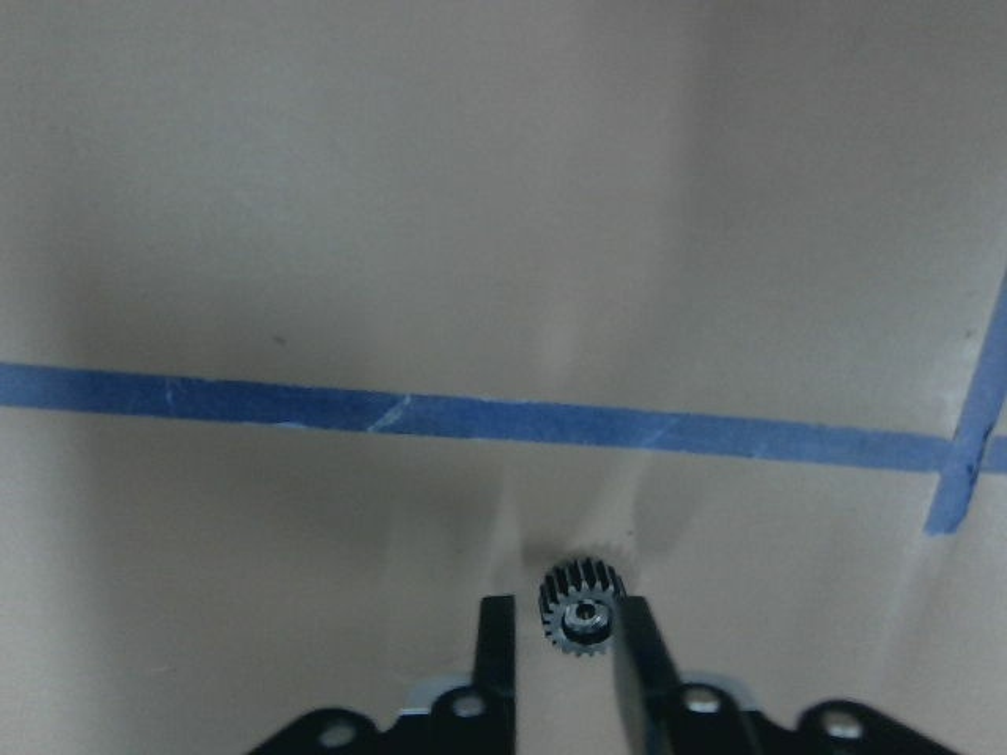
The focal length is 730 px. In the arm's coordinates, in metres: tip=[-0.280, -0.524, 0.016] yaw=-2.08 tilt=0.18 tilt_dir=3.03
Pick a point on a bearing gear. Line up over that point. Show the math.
Bearing gear: pixel (586, 606)
Spot straight below the gripper: (558, 616)
Gap right in the picture: about 0.008 m
Gap up in the picture: about -0.001 m
Picture right, in the arm's axes = (cos(yaw), sin(yaw)) = (cos(-2.08), sin(-2.08)) = (-0.487, -0.873)
Picture up, in the arm's axes = (-sin(yaw), cos(yaw)) = (0.873, -0.487)
Move = gap right * picture right + gap up * picture up = 0.008 * (-0.487, -0.873) + (-0.001) * (0.873, -0.487) = (-0.005, -0.006) m
Goal = tip + move = (-0.280, -0.524) + (-0.005, -0.006) = (-0.285, -0.530) m
Distance to move = sqrt((-0.005)^2 + (-0.006)^2) = 0.008 m
Lined up to begin with (within 0.02 m)? 0.008 < 0.02, so yes
